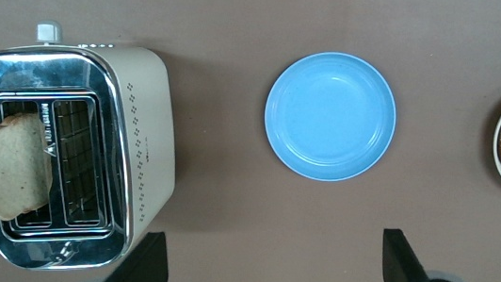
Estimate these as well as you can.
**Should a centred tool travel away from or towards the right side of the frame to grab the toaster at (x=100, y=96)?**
Away from.

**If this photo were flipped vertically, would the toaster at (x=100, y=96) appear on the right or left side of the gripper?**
Left.

